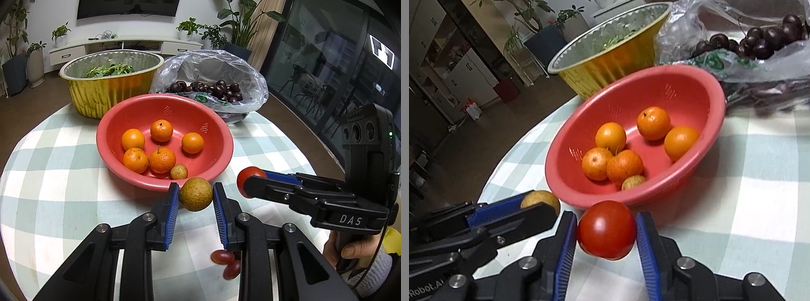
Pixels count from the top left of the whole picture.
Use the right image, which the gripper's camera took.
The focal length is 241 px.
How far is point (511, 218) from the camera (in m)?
0.132
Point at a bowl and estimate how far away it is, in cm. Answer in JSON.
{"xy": [703, 97], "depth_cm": 22.1}
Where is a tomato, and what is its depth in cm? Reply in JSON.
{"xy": [606, 230], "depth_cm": 10.9}
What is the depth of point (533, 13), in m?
2.150
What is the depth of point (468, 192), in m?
1.843
